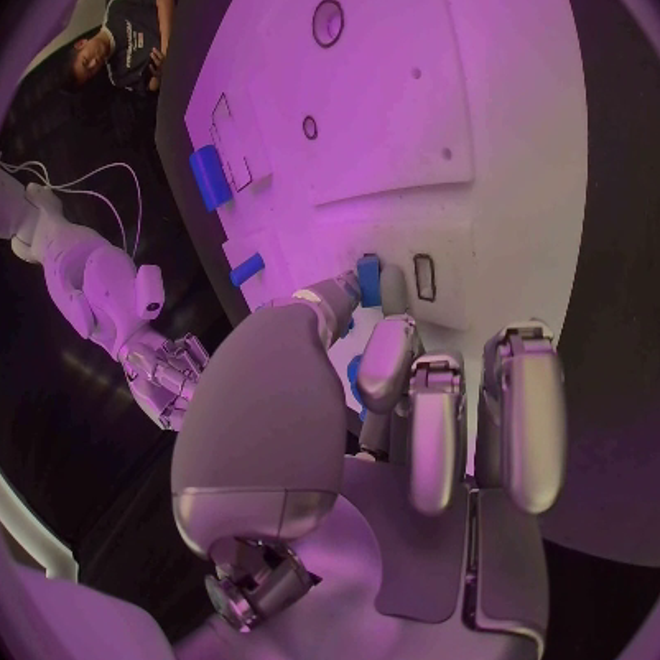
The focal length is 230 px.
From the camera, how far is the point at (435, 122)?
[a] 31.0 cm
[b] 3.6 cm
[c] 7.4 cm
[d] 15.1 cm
[c] 7.4 cm
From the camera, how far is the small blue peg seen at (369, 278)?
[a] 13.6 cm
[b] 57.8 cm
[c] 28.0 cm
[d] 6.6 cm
[a] 13.6 cm
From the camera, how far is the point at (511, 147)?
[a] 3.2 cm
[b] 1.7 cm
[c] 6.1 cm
[c] 6.1 cm
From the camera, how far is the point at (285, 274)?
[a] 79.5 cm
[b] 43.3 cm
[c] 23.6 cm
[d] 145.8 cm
[c] 23.6 cm
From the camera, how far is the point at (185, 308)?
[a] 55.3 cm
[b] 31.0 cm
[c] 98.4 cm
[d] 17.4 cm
[c] 98.4 cm
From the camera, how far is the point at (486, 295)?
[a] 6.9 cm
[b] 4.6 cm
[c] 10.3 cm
[c] 10.3 cm
